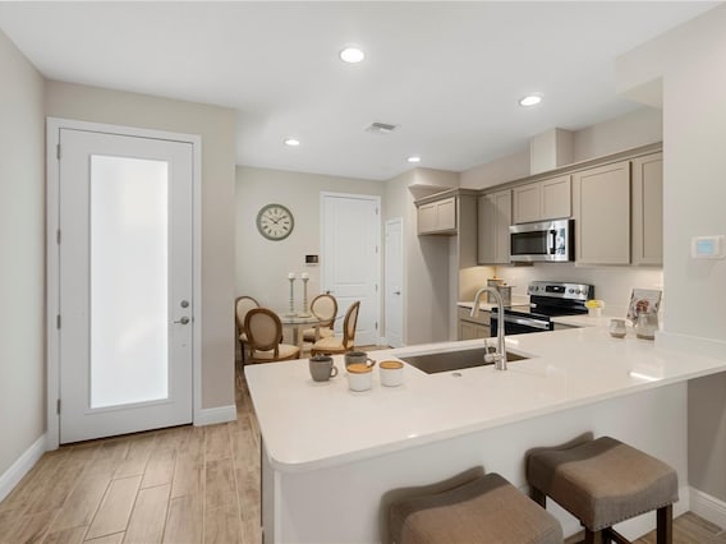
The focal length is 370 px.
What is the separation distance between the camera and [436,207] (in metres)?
4.92

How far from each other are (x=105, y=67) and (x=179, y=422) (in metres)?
2.69

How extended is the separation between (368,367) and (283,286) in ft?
13.2

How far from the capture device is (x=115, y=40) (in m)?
2.23

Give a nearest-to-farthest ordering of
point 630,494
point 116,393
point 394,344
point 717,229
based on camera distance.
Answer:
point 630,494
point 717,229
point 116,393
point 394,344

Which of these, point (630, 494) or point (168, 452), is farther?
point (168, 452)

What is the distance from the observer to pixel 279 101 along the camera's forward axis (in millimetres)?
3075

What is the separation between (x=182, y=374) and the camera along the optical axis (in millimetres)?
3063

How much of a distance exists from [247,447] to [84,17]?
2868 mm

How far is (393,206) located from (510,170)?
1.88m

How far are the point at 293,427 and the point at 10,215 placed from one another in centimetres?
237

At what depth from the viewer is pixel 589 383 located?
4.74 ft

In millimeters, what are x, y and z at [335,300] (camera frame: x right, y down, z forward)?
(-389, 415, 5303)

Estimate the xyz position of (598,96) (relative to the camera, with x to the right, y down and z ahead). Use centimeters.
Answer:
(188, -140, 289)

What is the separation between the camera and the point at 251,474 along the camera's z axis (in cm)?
241

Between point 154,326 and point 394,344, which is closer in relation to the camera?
point 154,326

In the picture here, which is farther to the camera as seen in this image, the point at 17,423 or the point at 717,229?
the point at 17,423

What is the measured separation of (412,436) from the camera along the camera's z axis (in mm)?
1048

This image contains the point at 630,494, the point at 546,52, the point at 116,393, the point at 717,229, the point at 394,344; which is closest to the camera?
the point at 630,494

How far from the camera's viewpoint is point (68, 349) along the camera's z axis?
9.08ft

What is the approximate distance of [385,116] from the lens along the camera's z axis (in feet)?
11.1

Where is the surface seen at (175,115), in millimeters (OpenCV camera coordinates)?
(-1522, -1276, 3027)

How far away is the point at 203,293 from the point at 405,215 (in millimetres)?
3199
